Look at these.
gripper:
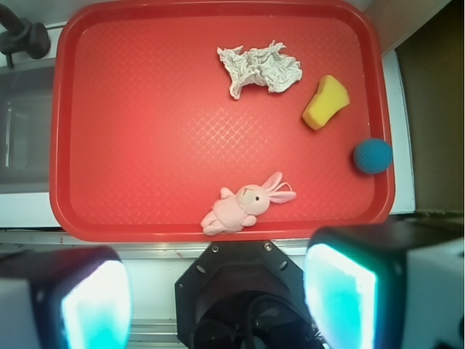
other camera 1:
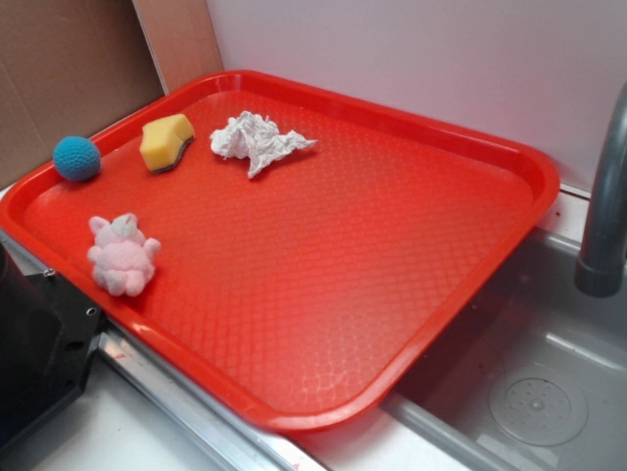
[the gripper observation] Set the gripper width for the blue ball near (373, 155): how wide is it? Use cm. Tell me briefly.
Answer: The breadth of the blue ball near (373, 155) is about 3.9 cm.
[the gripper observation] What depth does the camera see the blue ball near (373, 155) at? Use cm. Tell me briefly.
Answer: The z-distance from the camera to the blue ball near (373, 155) is 25.3 cm.
